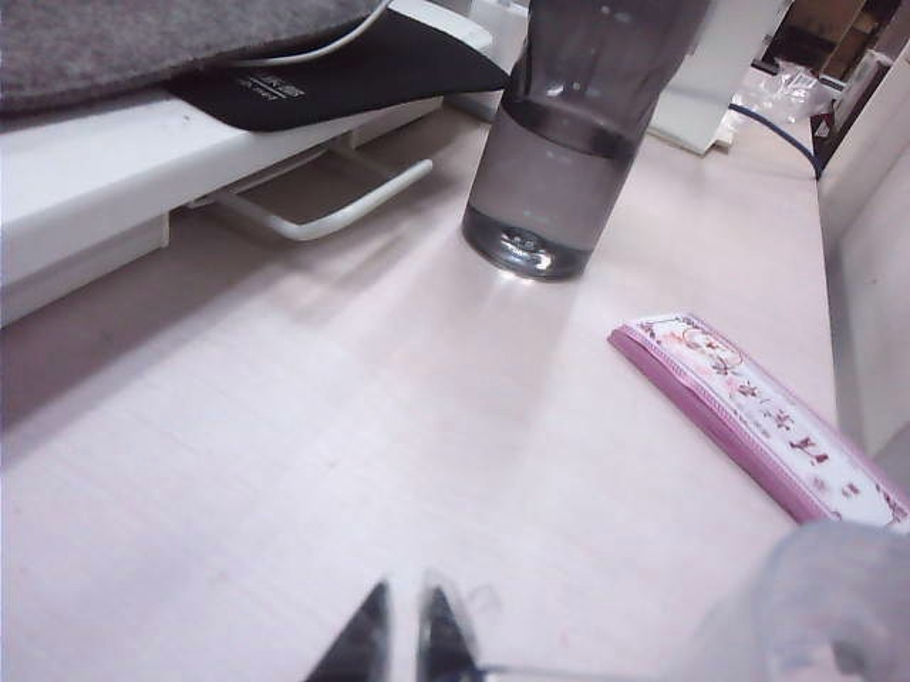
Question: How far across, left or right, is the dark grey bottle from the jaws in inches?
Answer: Right 2.1 inches

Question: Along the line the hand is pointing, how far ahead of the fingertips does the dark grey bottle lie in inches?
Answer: 9.0 inches

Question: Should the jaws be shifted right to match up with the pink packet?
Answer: Yes

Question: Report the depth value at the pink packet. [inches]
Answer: 10.4 inches

